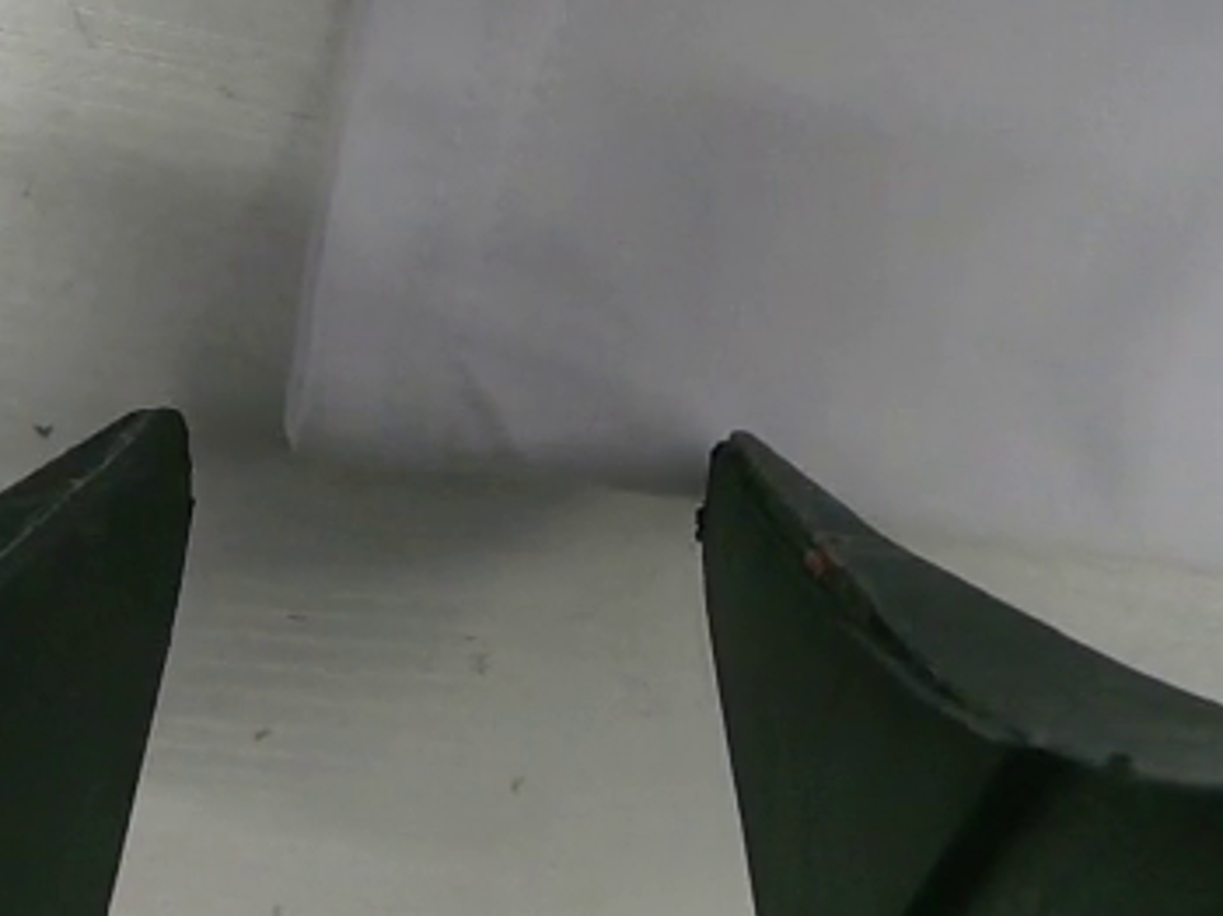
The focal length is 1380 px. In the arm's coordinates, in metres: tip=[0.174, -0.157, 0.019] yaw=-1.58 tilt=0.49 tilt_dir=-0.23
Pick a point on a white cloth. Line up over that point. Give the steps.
White cloth: pixel (987, 19)
Going straight down, the gripper lands at: (434, 413)
Offset right in the picture ~ 0.058 m
Offset up in the picture ~ 0.045 m
Picture right, in the arm's axes = (cos(yaw), sin(yaw)) = (cos(-1.58), sin(-1.58)) = (-0.009, -1.000)
Picture up, in the arm's axes = (-sin(yaw), cos(yaw)) = (1.000, -0.009)
Move = offset right * picture right + offset up * picture up = 0.058 * (-0.009, -1.000) + 0.045 * (1.000, -0.009) = (0.044, -0.058) m
New position = tip + move = (0.174, -0.157) + (0.044, -0.058) = (0.218, -0.215) m
Length of the move = sqrt(0.044**2 + (-0.058)**2) = 0.073 m
Lined up already (within 0.02 m)? 0.073 >= 0.02, so no
